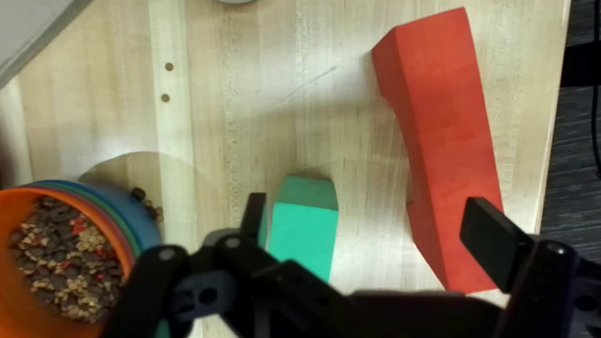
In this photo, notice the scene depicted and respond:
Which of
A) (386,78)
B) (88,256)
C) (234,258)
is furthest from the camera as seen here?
(88,256)

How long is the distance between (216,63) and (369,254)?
0.606 ft

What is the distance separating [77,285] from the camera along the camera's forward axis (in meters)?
0.26

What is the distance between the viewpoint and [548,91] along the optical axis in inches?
9.76

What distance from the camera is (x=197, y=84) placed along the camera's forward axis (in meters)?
0.26

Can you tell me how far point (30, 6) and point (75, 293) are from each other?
0.674 ft

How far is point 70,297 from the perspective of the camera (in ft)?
0.84

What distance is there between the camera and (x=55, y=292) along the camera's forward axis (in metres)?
0.26

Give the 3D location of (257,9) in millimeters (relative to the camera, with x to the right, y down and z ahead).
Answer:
(-30, -111, 249)

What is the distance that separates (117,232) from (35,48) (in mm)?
154

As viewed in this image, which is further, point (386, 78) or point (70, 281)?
point (70, 281)

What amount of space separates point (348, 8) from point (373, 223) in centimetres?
15.7

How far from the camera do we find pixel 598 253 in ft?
4.30

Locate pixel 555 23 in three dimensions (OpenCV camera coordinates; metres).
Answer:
(0.170, -0.097, 0.239)

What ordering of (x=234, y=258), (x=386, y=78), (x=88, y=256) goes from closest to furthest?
(x=234, y=258)
(x=386, y=78)
(x=88, y=256)

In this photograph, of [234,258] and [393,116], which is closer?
[234,258]

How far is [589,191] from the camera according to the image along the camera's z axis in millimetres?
1275

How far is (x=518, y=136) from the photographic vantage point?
0.26 m

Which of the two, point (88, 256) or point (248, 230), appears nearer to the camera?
point (248, 230)

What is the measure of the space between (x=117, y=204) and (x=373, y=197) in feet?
0.59

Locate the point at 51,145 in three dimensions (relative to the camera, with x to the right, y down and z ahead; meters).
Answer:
(-0.194, -0.018, 0.278)

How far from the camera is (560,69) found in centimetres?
24.6

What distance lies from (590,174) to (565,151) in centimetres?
12.7
